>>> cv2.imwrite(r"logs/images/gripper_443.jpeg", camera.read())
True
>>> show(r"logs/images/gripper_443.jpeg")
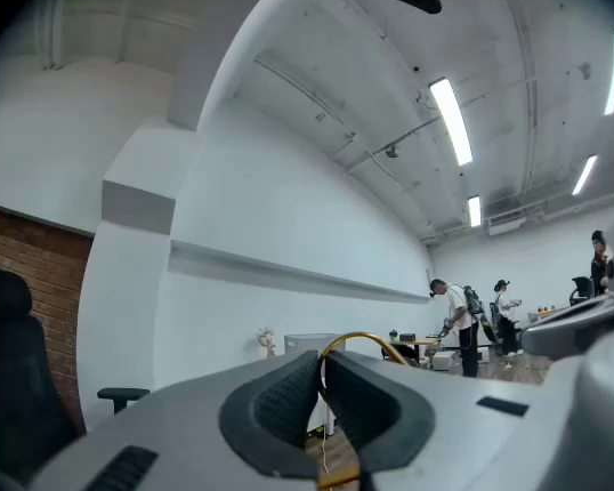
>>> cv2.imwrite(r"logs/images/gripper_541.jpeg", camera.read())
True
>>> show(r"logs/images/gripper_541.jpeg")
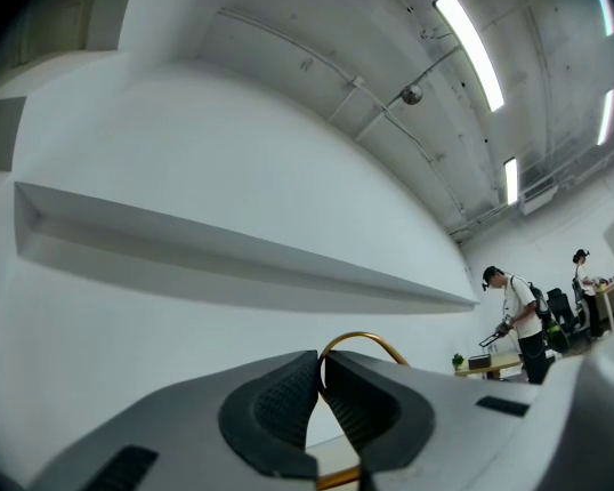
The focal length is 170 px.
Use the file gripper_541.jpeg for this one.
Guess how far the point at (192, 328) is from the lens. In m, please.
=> 0.38 m.
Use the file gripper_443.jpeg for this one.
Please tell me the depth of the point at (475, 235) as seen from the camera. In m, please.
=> 3.61 m.
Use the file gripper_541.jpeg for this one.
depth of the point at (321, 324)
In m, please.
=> 0.60 m.
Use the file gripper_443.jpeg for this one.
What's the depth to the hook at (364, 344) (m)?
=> 1.77 m.
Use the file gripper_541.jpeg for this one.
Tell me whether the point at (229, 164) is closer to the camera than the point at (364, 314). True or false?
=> True.
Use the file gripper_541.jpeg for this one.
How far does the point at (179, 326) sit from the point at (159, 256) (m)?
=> 0.21 m.
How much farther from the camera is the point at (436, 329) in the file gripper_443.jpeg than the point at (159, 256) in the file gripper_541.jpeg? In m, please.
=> 3.23 m.
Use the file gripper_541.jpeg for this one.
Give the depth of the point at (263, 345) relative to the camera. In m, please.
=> 0.45 m.
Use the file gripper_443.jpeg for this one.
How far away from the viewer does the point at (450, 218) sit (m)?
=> 3.56 m.
